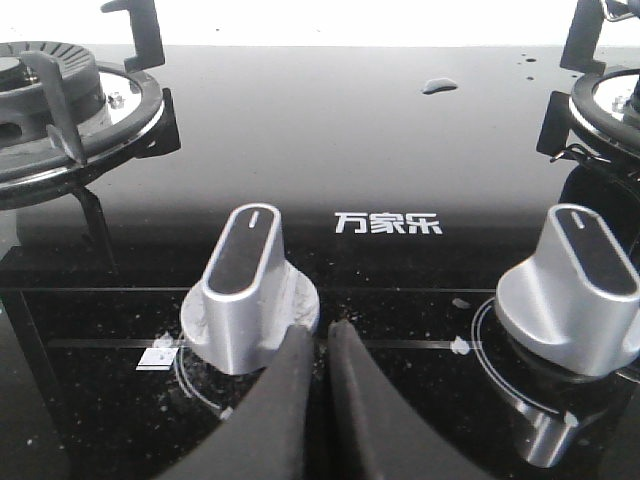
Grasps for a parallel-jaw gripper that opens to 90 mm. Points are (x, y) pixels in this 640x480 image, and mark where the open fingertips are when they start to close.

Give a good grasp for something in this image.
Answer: [[147, 341], [352, 308]]

